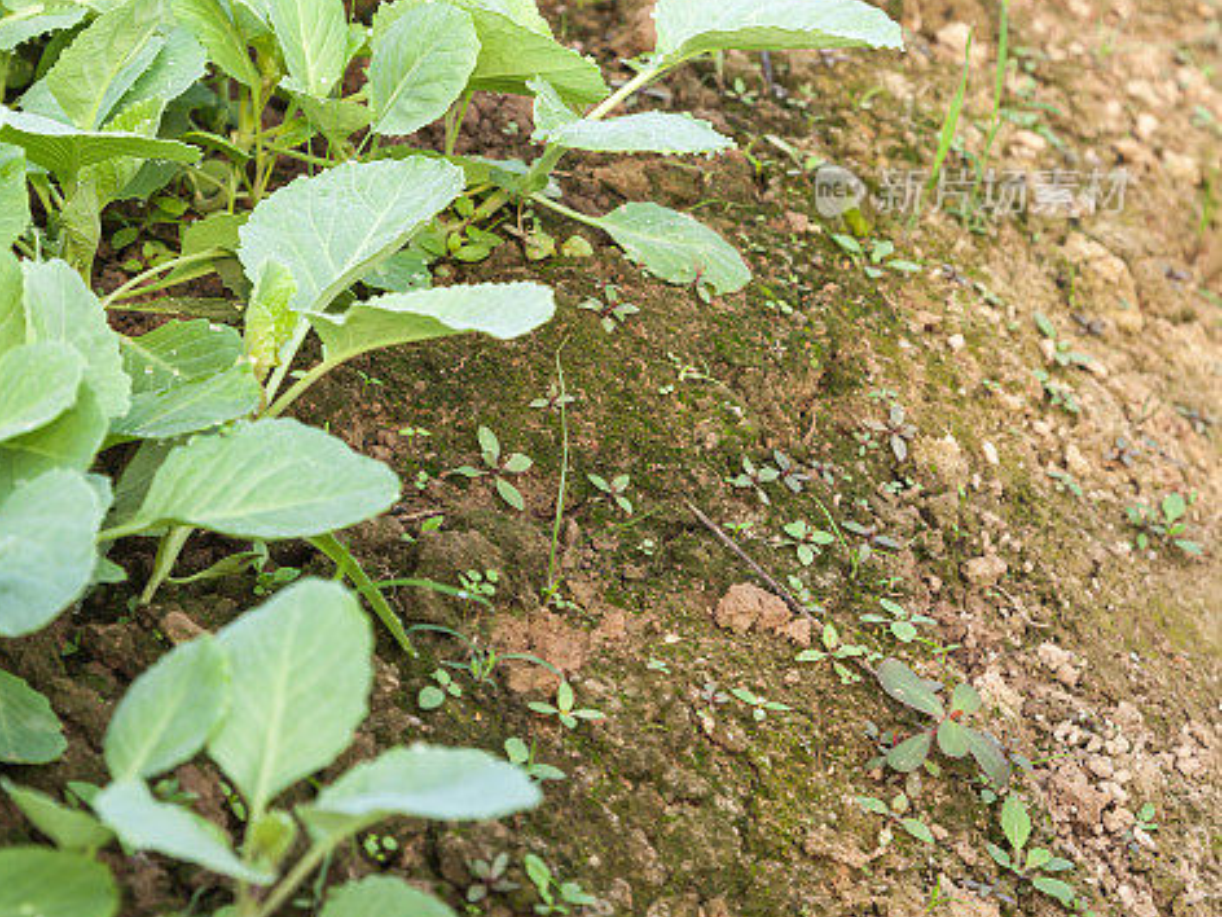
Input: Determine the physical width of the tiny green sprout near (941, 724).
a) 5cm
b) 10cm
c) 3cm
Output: c)
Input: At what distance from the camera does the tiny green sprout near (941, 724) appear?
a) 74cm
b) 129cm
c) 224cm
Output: a)
